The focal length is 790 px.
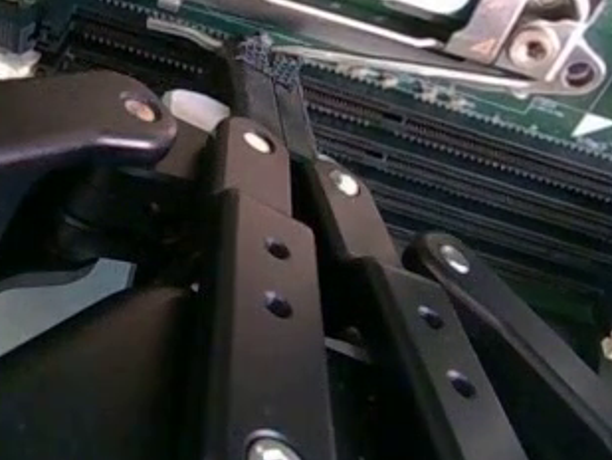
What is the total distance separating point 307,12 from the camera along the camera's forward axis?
0.482ft

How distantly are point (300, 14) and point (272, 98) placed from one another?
0.02m

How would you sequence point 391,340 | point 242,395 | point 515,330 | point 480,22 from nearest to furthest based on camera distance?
point 242,395
point 391,340
point 515,330
point 480,22

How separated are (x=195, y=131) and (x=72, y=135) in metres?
0.03

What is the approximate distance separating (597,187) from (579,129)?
0.01 metres

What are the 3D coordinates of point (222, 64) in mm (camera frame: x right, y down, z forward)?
(-16, -31, 144)

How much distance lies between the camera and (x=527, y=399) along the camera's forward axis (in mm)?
109

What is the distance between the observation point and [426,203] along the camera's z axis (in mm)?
178

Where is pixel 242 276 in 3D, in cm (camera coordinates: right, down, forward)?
(-0.7, 0.5, 8.7)

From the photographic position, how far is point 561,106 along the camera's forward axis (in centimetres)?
16.3

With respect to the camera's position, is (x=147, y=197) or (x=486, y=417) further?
(x=147, y=197)

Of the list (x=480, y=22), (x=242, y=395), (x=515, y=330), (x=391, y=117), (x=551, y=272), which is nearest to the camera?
(x=242, y=395)

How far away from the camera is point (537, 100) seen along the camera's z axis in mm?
162

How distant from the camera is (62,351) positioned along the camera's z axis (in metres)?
0.07

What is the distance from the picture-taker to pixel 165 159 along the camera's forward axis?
11.3cm

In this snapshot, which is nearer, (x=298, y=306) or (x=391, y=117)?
(x=298, y=306)

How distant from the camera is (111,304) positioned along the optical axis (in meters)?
0.09

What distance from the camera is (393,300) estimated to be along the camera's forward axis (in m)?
0.10

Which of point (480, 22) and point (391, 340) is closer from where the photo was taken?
point (391, 340)

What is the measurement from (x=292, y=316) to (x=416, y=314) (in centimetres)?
2.0

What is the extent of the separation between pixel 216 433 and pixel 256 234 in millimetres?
33

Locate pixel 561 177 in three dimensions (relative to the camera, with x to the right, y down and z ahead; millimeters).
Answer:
(52, -11, 172)
